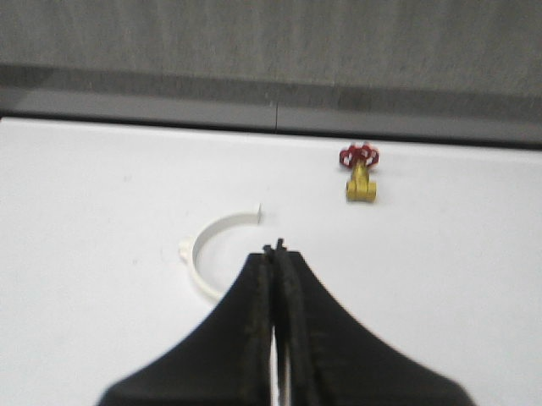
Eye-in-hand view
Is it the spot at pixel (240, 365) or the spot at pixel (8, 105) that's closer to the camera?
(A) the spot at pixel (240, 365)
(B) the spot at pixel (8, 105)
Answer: A
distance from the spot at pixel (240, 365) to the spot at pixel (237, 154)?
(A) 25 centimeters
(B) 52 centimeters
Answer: B
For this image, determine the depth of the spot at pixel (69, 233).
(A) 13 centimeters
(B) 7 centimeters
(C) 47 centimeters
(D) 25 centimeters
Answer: C
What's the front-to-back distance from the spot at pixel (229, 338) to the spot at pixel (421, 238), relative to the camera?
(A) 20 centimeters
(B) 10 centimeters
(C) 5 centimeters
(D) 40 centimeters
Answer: D
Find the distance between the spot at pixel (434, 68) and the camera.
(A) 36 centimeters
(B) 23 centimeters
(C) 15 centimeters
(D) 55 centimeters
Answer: D
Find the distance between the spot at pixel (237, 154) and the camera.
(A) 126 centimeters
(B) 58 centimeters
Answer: B
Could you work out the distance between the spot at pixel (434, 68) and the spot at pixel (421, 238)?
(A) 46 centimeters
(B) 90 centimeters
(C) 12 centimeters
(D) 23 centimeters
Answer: D
